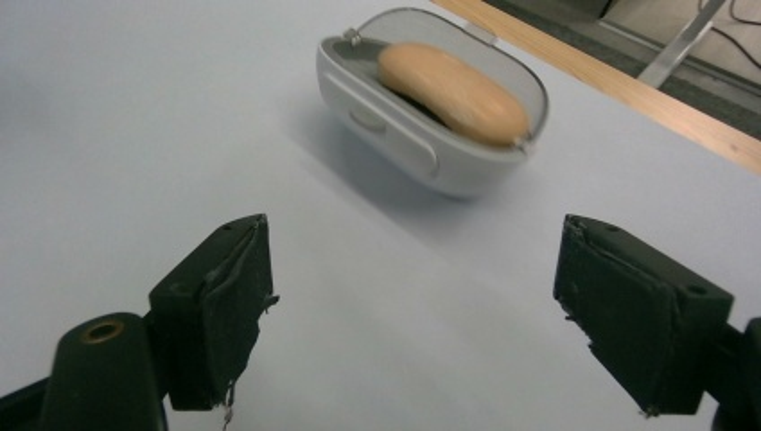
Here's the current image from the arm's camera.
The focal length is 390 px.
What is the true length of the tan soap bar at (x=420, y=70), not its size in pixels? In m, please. approximately 0.082m
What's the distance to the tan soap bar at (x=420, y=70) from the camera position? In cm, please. approximately 19.1cm
